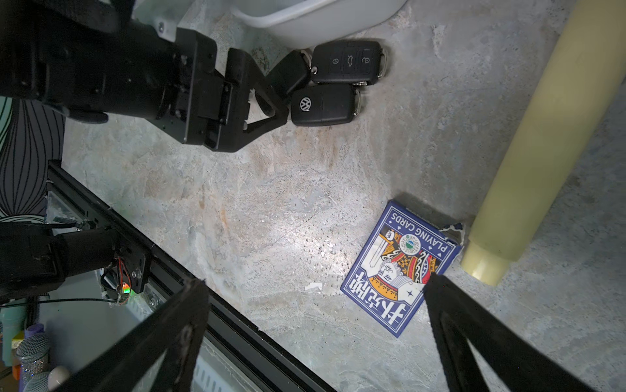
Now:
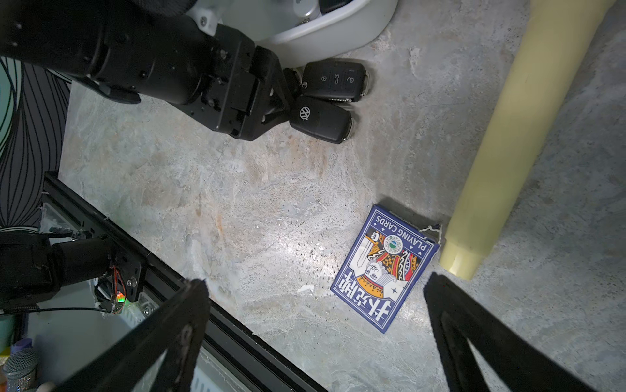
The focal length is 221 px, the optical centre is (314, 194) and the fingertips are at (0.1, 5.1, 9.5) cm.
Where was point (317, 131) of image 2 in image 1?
[327, 119]
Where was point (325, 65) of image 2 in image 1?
[336, 46]
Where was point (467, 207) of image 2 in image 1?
[496, 206]
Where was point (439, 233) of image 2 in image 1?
[461, 233]
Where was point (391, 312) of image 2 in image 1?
[405, 316]
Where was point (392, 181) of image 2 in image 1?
[409, 175]
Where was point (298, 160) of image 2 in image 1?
[306, 150]
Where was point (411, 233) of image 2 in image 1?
[431, 233]
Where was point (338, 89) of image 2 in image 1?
[352, 72]
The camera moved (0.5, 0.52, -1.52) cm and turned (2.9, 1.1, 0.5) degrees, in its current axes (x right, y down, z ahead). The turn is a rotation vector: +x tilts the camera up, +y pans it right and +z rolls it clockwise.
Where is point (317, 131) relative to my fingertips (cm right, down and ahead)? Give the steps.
In image 1: (327, 119)
Lens distortion: small
Without the rotation = (327, 119) rotated by (-2.9, -1.1, -0.5) degrees = (322, 131)
Disparity in x = 322 − 317 = 5 px, too small to triangulate
Depth by eye ≈ 22.7 cm
Right of the camera ≈ 0.3 cm
Down from the camera ≈ -6.0 cm
Offset = (right, down, depth) − fingertips = (0.3, -6.0, 22.7) − (0.1, 5.1, 9.5) = (0.2, -11.1, 13.2) cm
If I closed now, would that point be between the fingertips? no
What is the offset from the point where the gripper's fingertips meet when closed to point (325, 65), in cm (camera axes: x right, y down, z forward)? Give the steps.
In image 1: (336, 46)
Lens distortion: small
Without the rotation = (336, 46) rotated by (-2.9, -1.1, -0.5) degrees = (330, 62)
Disparity in x = 330 − 325 = 5 px, too small to triangulate
Depth by eye ≈ 22.2 cm
Right of the camera ≈ 1.1 cm
Down from the camera ≈ -12.1 cm
Offset = (right, down, depth) − fingertips = (1.1, -12.1, 22.2) − (0.1, 5.1, 9.5) = (1.0, -17.2, 12.7) cm
If I closed now, would that point be between the fingertips? no
